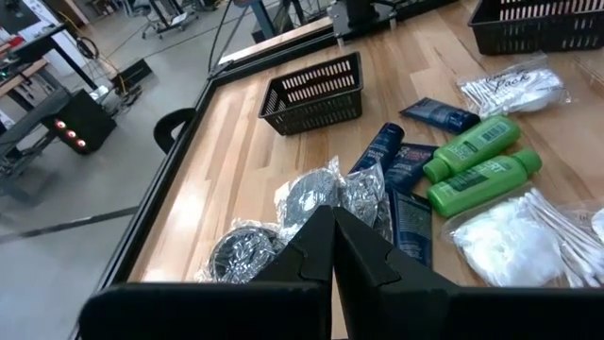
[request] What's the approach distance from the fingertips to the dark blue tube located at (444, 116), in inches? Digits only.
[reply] 10.1
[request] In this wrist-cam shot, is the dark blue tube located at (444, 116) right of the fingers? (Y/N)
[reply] Y
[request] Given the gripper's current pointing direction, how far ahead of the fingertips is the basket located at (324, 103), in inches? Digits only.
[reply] 13.0
